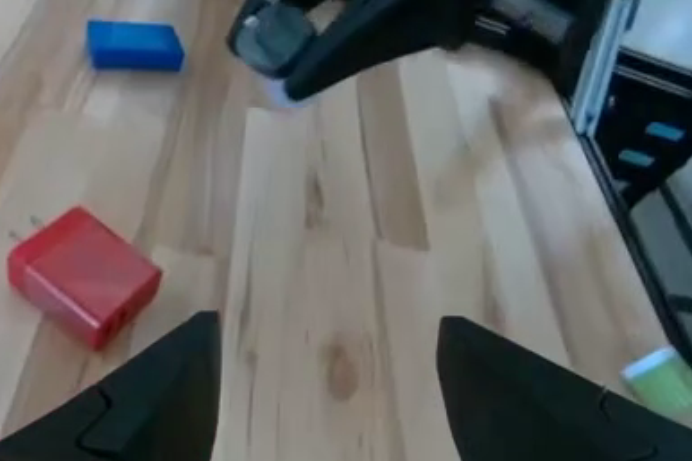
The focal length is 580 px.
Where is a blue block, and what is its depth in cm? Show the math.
Position in the image: (128, 45)
Opposite edges: (88, 44), (181, 46)
Size in pixels = sqrt((181 - 88)**2 + (46 - 44)**2) = 93 px
Actual size ~ 6.4 cm
Distance = focal length * actual size / size in pixels = 580 * 6.4 / 93 = 39.9 cm
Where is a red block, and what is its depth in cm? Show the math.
Position in the image: (81, 271)
Opposite edges: (33, 235), (133, 315)
Size in pixels = sqrt((133 - 33)**2 + (315 - 235)**2) = 128 px
Actual size ~ 6.0 cm
Distance = focal length * actual size / size in pixels = 580 * 6.0 / 128 = 27.2 cm
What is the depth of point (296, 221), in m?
0.369
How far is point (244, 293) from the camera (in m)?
0.323
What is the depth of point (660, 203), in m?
2.582
